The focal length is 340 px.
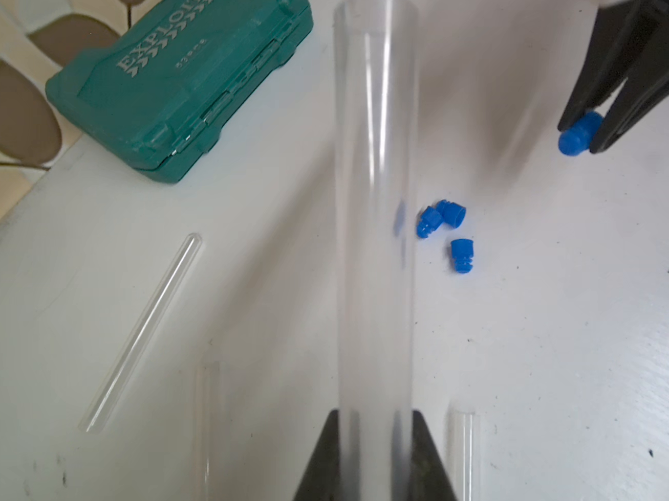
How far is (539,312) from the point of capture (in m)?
0.210

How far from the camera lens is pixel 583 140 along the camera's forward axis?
17.2 centimetres

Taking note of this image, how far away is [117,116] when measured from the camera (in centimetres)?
33.1

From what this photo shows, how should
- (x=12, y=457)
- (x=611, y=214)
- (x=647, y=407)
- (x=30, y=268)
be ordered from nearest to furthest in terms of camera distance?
(x=647, y=407) → (x=611, y=214) → (x=12, y=457) → (x=30, y=268)

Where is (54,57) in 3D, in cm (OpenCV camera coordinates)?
(-31.0, -20.4, 41.7)

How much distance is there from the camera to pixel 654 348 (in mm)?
183

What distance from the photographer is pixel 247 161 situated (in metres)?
0.342

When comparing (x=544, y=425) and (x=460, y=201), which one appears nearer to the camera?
(x=544, y=425)

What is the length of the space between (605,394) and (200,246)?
0.313 meters

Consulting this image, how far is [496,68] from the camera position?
294 mm

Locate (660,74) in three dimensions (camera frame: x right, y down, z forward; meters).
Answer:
(0.149, -0.075, 0.136)

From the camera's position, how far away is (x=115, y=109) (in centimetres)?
33.7

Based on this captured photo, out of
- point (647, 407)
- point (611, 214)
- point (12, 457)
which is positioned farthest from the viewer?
point (12, 457)

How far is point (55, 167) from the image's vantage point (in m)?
0.425

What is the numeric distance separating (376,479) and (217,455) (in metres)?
0.207

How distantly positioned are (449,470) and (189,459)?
17.0cm

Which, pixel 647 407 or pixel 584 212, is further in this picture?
pixel 584 212

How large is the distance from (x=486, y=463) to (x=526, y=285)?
10.5cm

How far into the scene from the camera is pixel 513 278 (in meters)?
0.223

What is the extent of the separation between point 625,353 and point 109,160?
49.0 cm

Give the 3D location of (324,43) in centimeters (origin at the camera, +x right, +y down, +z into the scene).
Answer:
(-0.9, -21.7, 37.7)

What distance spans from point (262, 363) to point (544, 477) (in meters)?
0.187

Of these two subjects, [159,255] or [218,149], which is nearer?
[159,255]
